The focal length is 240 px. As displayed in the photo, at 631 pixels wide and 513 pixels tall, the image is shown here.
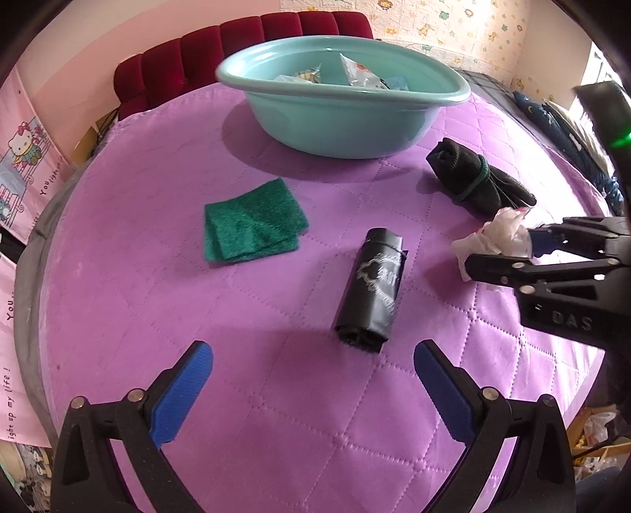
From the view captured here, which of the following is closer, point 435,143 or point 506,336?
point 506,336

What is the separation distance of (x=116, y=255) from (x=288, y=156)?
202 mm

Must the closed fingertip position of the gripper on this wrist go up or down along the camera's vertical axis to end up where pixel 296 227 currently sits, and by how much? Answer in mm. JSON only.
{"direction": "up", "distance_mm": 69}

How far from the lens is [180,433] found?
0.407ft

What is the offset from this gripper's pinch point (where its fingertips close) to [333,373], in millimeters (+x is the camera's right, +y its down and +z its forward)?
(14, 29, 14)

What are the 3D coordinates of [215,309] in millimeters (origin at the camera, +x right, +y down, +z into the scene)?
(-69, 26, 163)

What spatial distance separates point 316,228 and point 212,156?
6.07 inches

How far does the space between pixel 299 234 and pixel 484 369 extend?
181 mm

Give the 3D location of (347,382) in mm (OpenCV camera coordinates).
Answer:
(23, 70, 142)

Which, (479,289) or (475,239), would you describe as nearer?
(475,239)

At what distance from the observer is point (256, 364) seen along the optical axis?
14.8 centimetres

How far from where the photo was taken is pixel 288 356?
0.150m

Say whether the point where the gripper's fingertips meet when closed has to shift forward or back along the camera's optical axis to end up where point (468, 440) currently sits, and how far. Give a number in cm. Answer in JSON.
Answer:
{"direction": "back", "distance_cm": 7.7}

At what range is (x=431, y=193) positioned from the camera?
20.7 centimetres

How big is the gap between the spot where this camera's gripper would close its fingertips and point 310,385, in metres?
0.038

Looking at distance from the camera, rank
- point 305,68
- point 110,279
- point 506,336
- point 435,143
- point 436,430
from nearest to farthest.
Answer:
point 436,430
point 506,336
point 110,279
point 435,143
point 305,68

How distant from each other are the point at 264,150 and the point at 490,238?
0.753ft

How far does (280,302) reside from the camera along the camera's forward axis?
0.165m

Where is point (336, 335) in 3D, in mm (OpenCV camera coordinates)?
(17, 41, 155)

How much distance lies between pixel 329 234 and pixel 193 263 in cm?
11.1

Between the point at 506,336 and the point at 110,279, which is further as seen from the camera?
the point at 110,279

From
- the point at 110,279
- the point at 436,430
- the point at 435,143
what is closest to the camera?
the point at 436,430

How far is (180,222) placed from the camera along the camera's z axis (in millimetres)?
195

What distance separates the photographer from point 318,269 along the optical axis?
0.176 metres

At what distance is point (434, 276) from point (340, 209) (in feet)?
0.308

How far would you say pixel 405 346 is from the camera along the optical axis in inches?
5.92

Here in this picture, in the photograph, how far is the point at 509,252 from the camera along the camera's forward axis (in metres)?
0.130
